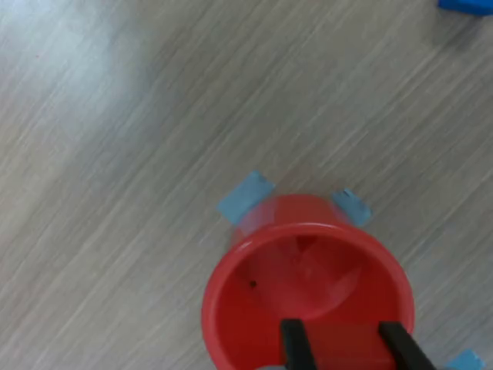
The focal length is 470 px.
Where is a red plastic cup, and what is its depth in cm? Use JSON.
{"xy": [296, 261], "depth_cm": 27.5}
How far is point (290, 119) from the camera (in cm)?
26.1
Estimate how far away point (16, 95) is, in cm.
26.1
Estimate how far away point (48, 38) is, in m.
0.253
